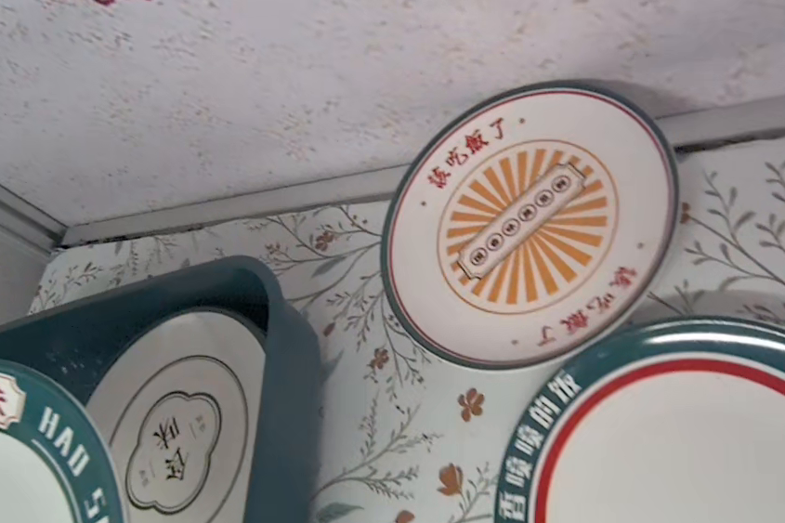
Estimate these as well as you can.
the lettered plate @ (529, 228) breadth (mm): 177
direct distance the teal-rimmed plate @ (709, 456)–the lettered plate @ (529, 228) (mm): 151
distance from camera to the lettered plate @ (529, 228) (mm): 373
